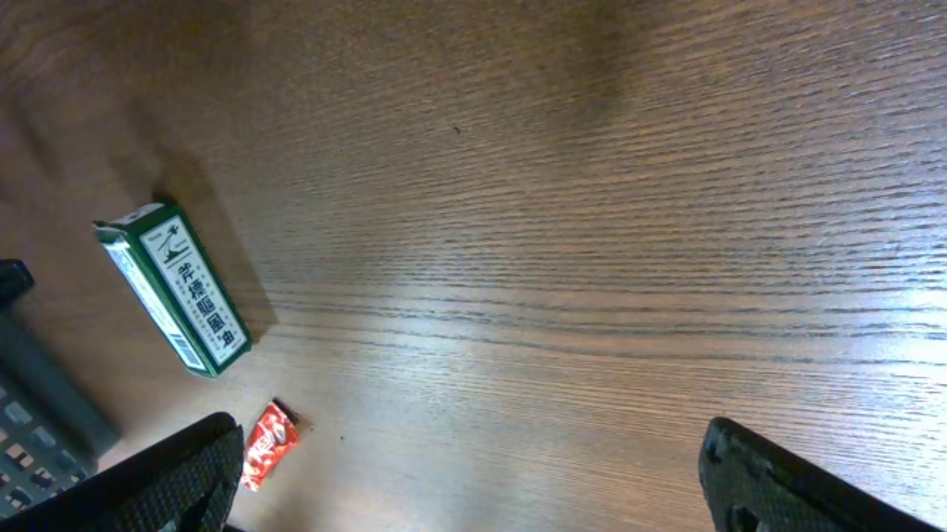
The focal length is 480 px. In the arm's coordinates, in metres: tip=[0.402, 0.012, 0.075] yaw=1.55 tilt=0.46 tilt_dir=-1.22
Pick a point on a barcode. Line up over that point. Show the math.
Barcode: at (182, 345)
Spot straight below the gripper: (576, 244)
Gap right in the image ≈ -0.203 m
Gap up in the image ≈ -0.104 m
Image right, in the arm's axes = (cos(yaw), sin(yaw)) = (cos(1.55), sin(1.55)) = (0.021, 1.000)
Image up, in the arm's axes = (-sin(yaw), cos(yaw)) = (-1.000, 0.021)
Move = gap right × image right + gap up × image up = -0.203 × (0.021, 1.000) + (-0.104) × (-1.000, 0.021) = (0.100, -0.205) m
New position = tip + move = (0.402, 0.012) + (0.100, -0.205) = (0.502, -0.193) m
Length of the move = √(0.100² + (-0.205)²) = 0.228 m
Lined up before moving (within 0.02 m)? 0.228 ≥ 0.02, so no
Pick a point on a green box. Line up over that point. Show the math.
Green box: at (150, 241)
Spot straight below the gripper: (576, 244)
Gap right in the image ≈ -0.204 m
Gap up in the image ≈ -0.040 m
Image right, in the arm's axes = (cos(yaw), sin(yaw)) = (cos(1.55), sin(1.55)) = (0.021, 1.000)
Image up, in the arm's axes = (-sin(yaw), cos(yaw)) = (-1.000, 0.021)
Move = gap right × image right + gap up × image up = -0.204 × (0.021, 1.000) + (-0.040) × (-1.000, 0.021) = (0.036, -0.205) m
New position = tip + move = (0.402, 0.012) + (0.036, -0.205) = (0.438, -0.193) m
Length of the move = √(0.036² + (-0.205)²) = 0.208 m
Lined up before moving (within 0.02 m)? 0.208 ≥ 0.02, so no
